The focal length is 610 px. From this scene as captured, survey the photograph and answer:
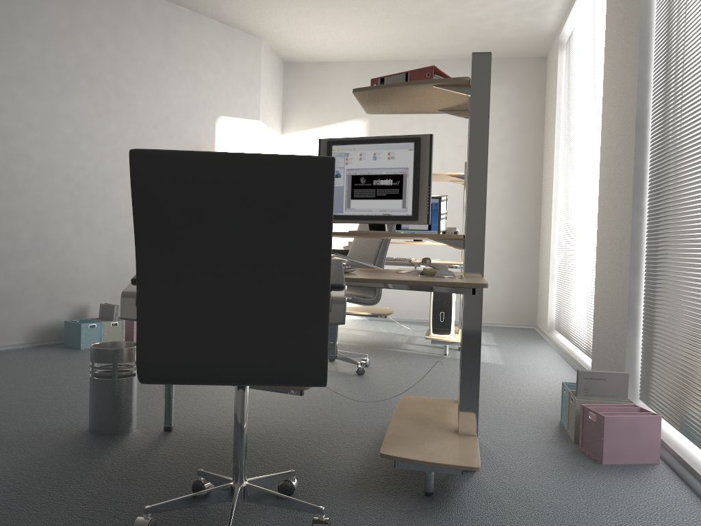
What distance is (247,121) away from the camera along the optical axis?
247 inches

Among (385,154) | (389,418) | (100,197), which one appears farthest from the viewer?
(100,197)

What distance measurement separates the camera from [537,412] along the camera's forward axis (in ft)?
10.4

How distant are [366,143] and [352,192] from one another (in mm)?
218

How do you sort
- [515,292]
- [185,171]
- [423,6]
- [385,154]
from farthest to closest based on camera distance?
[515,292] > [423,6] > [385,154] > [185,171]

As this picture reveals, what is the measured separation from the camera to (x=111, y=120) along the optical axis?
5.07 m

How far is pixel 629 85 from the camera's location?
330 cm

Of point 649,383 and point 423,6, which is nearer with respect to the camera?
point 649,383

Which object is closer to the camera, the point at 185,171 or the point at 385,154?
the point at 185,171

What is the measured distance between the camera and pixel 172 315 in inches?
60.2

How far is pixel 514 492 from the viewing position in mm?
2099

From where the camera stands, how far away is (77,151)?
484 centimetres

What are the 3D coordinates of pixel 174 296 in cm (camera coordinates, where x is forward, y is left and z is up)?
(152, 44, -9)

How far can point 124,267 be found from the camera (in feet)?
17.1

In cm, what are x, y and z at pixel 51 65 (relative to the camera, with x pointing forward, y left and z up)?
(465, 229, 151)

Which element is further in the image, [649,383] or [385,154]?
[649,383]

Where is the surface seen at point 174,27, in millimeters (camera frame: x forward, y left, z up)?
(5529, 1599, 2142)

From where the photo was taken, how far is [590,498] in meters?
2.07

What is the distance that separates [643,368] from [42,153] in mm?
4358

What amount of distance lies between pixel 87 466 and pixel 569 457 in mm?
1870

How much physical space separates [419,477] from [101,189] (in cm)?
389

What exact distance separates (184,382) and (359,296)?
2.64 m

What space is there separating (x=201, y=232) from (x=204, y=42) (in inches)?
192
